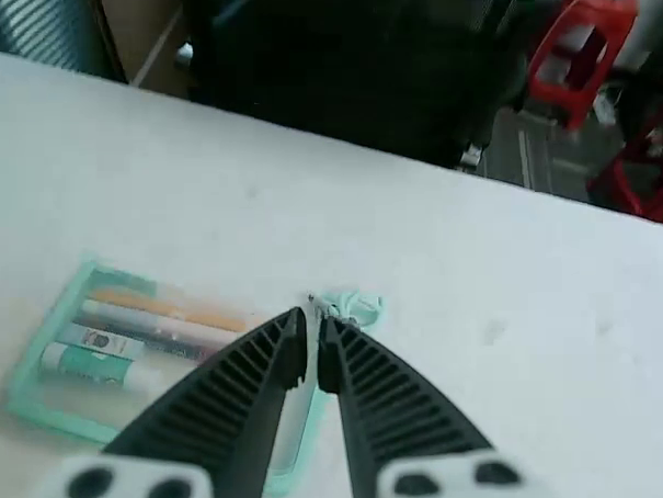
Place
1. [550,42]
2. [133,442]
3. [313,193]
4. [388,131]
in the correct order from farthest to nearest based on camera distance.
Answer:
1. [550,42]
2. [388,131]
3. [313,193]
4. [133,442]

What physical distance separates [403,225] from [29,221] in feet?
1.122

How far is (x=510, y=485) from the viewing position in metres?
0.073

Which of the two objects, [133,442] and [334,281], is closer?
[133,442]

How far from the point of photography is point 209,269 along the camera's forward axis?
43.4cm

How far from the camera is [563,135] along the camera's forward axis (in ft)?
5.263

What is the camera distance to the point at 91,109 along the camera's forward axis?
0.524m

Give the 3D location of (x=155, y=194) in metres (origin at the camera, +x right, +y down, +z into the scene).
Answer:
(-0.168, -0.052, 0.472)

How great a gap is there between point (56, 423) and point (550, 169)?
1502 millimetres

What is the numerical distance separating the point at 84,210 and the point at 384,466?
1.457 feet

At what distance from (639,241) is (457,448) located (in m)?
0.537

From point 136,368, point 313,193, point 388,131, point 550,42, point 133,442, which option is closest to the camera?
point 133,442

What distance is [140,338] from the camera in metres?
0.387

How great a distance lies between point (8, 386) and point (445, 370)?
12.93 inches

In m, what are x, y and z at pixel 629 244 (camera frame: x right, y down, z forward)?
(0.314, -0.005, 0.519)

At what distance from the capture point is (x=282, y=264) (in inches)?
17.55

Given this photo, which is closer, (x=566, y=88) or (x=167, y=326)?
(x=167, y=326)

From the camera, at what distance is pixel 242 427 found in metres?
0.092

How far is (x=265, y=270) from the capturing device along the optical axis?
17.33 inches

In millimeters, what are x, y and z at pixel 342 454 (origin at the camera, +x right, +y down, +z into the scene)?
(8, 148, 358)

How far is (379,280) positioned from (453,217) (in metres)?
0.116

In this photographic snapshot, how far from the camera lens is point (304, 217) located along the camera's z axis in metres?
0.480
